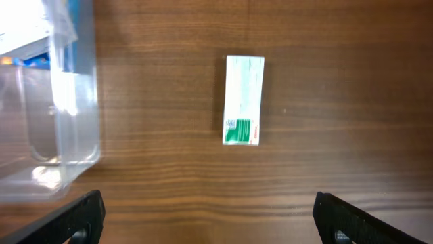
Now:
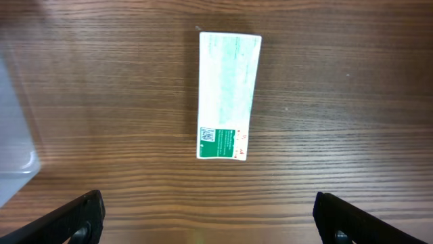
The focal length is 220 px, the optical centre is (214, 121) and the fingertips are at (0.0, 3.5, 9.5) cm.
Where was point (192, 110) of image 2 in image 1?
[218, 111]
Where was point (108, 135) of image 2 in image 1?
[155, 132]
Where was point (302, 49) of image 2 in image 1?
[291, 70]
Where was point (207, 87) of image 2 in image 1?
[230, 89]
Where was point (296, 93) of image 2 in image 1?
[290, 99]
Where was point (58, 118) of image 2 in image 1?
[122, 118]
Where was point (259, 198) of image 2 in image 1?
[270, 188]
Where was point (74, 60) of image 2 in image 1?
[142, 78]
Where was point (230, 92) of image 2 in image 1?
[246, 93]
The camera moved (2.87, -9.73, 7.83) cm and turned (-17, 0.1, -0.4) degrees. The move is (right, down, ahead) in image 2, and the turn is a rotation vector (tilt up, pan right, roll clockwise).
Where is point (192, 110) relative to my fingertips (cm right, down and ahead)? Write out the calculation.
Match in image 1: (218, 111)
Lens distortion: small
Corrected for the turn = (218, 111) rotated by (17, -0.1, 0.4) degrees = (218, 43)
Parallax in y = 43 - 110 = -67 px
Pixels from centre = 43 - 121 = -78 px
Depth = (focal length * move down - pixels from centre * move ahead) / parallax = (220 * (-9.73) - (-78) * 7.83) / (-67) = (-2140.6 - (-610.74)) / (-67) = -1529.86 / (-67) = 22.8 cm
Right of the camera = (x - centre x) * depth / focal length = (192 - 214) * 22.8 / 220 = -2.3 cm
Down from the camera = (y - centre y) * depth / focal length = (110 - 121) * 22.8 / 220 = -1.1 cm
From the fingertips = (right, down, depth) - fingertips = (-2.3, -1.1, 22.8) - (0.0, 3.5, 9.5) = (-2.3, -4.6, 13.3) cm
Would closing now pinch that exact spot? no
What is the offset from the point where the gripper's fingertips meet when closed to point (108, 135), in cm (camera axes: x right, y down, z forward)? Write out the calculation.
Match in image 1: (155, 132)
Lens distortion: small
Corrected for the turn = (155, 132) rotated by (17, -0.1, 0.4) degrees = (153, 65)
Parallax in y = 65 - 135 = -70 px
Pixels from centre = 65 - 121 = -56 px
Depth = (focal length * move down - pixels from centre * move ahead) / parallax = (220 * (-9.73) - (-56) * 7.83) / (-70) = (-2140.6 - (-438.48)) / (-70) = -1702.12 / (-70) = 24.3 cm
Right of the camera = (x - centre x) * depth / focal length = (108 - 214) * 24.3 / 220 = -11.7 cm
Down from the camera = (y - centre y) * depth / focal length = (135 - 121) * 24.3 / 220 = 1.5 cm
From the fingertips = (right, down, depth) - fingertips = (-11.7, 1.5, 24.3) - (0.0, 3.5, 9.5) = (-11.7, -2.0, 14.8) cm
Would closing now pinch that exact spot? no
